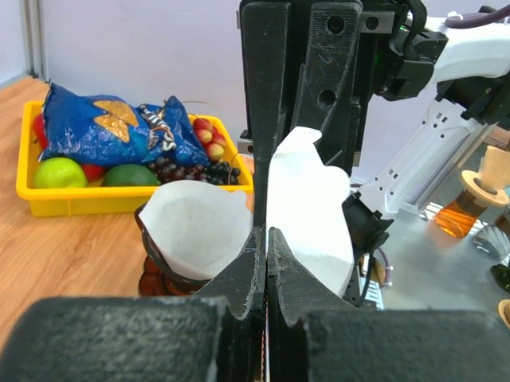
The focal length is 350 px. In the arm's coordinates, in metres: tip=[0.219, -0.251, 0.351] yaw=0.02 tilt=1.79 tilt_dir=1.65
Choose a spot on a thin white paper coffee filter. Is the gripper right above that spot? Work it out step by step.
Thin white paper coffee filter: pixel (196, 215)
Where the gripper would land: below the picture
Gap right in the picture ≈ -0.031 m
Gap up in the picture ≈ 0.126 m
Picture right, in the arm's axes = (cos(yaw), sin(yaw)) = (cos(0.02), sin(0.02)) = (1.000, 0.020)
Picture up, in the arm's axes = (-sin(yaw), cos(yaw)) = (-0.020, 1.000)
Move = gap right * picture right + gap up * picture up = -0.031 * (1.000, 0.020) + 0.126 * (-0.020, 1.000) = (-0.034, 0.125) m
Goal = tip + move = (0.219, -0.251) + (-0.034, 0.125) = (0.185, -0.126) m
Length of the move = sqrt((-0.034)^2 + 0.125^2) = 0.130 m
Lined up (within 0.02 m)? 0.130 >= 0.02, so no
